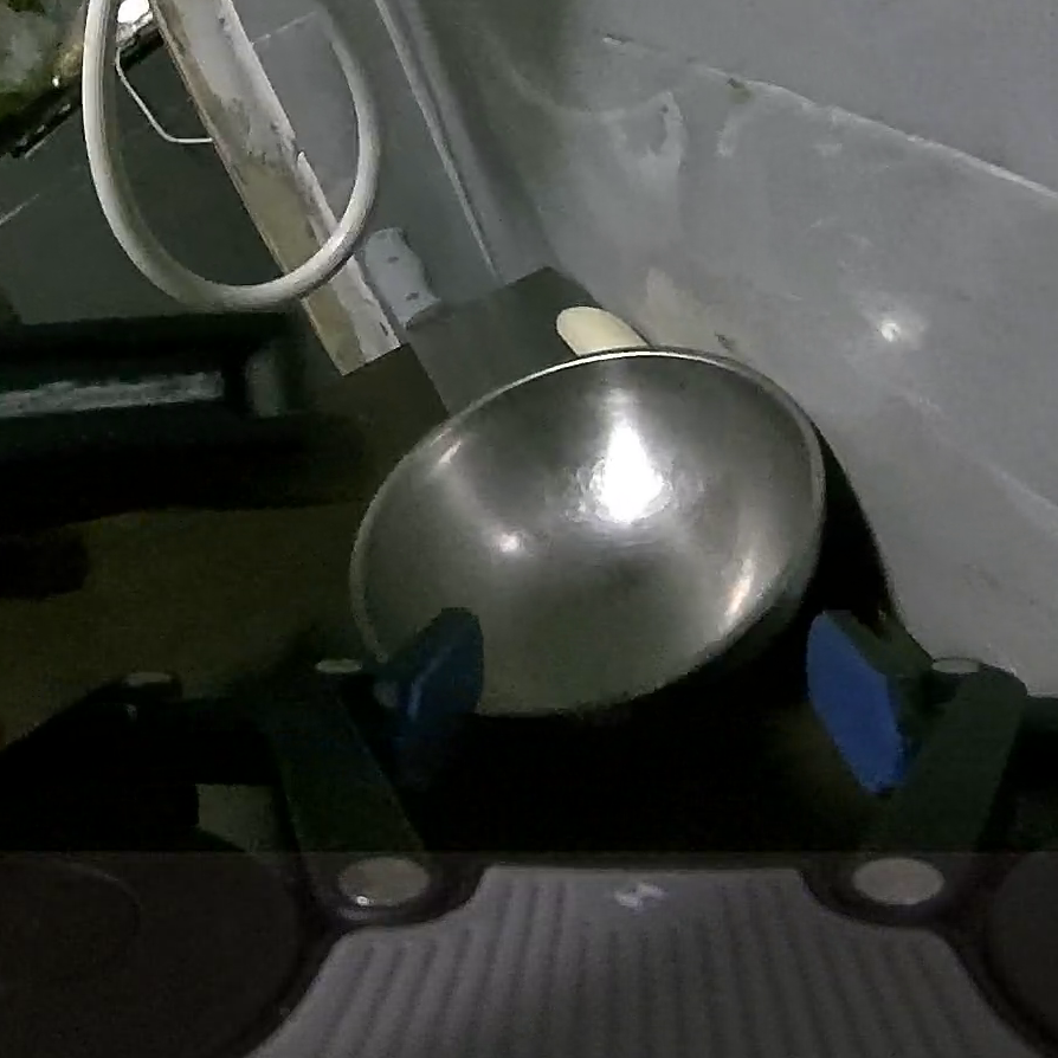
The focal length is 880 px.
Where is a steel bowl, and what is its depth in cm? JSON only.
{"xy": [620, 514], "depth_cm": 22.3}
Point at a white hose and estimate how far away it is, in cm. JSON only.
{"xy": [167, 273], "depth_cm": 44.7}
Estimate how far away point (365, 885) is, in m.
0.053
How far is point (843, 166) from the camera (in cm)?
14.3
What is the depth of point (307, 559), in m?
0.296
